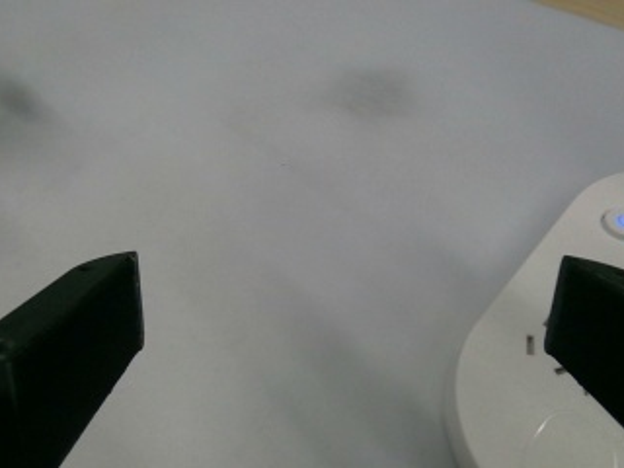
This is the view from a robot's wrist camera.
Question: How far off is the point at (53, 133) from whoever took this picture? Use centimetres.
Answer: I'd estimate 31.3cm.

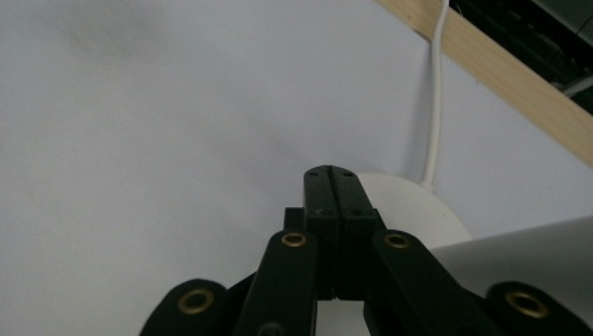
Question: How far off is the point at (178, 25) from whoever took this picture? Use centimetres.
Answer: I'd estimate 19.3cm.

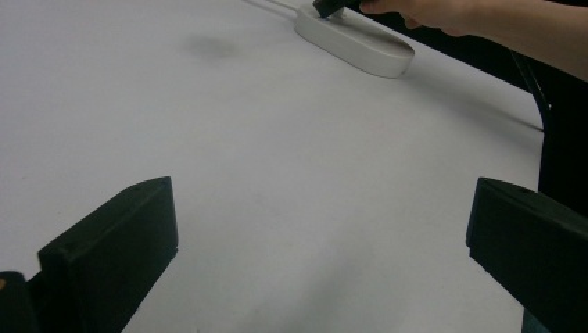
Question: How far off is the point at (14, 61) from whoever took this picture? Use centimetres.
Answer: I'd estimate 23.7cm.

